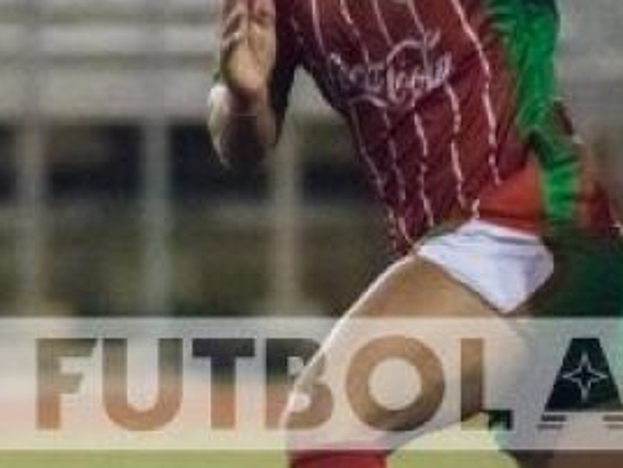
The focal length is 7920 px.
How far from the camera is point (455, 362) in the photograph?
47.2 feet

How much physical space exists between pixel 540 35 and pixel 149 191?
27146 millimetres

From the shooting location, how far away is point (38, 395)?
37.5 m

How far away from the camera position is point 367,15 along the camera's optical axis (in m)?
14.6

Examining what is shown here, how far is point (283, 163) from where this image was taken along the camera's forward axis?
138 ft

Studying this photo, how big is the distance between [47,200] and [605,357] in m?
29.9

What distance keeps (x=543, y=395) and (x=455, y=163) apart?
0.50 metres

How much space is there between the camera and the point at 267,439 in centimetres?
3415

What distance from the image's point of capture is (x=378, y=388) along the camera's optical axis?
14.2 meters

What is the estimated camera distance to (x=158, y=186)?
41.8m

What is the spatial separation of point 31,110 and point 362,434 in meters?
28.1

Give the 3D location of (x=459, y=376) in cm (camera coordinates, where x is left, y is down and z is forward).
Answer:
(-27, 26, 1435)

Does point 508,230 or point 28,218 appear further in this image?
point 28,218

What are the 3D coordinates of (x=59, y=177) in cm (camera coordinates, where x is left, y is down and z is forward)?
(144, -32, 4533)

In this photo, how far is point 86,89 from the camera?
1712 inches

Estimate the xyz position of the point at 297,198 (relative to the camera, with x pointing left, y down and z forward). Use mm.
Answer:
(76, -197, 43454)

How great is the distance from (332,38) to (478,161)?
0.37 metres

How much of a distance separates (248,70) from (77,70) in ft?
97.2

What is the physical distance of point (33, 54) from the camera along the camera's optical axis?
42421mm

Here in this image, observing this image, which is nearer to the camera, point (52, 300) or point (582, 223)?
point (582, 223)
